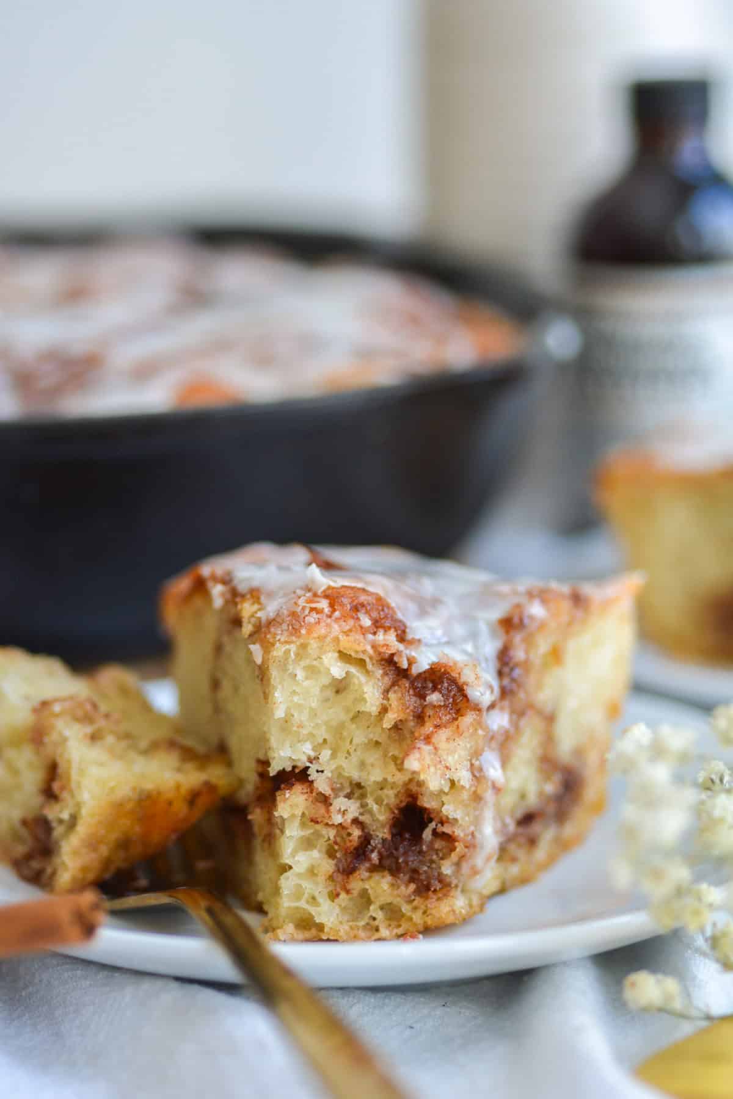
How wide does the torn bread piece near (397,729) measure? 79 mm
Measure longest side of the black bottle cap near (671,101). 24 mm
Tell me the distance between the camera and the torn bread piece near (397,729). 378 mm
